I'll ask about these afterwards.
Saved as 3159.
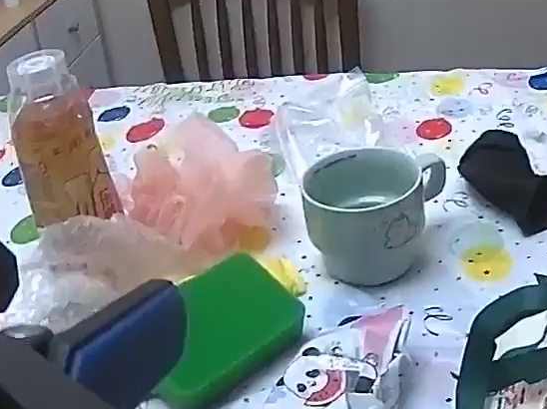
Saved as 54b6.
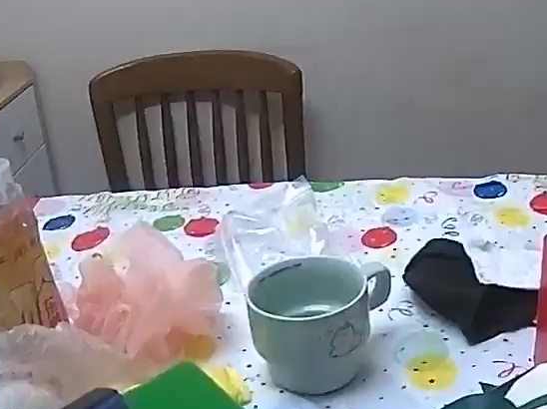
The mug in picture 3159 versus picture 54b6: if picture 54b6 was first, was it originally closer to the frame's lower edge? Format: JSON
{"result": "yes"}
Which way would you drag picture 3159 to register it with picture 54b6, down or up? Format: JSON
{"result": "down"}
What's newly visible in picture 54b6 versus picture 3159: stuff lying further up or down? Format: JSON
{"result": "up"}
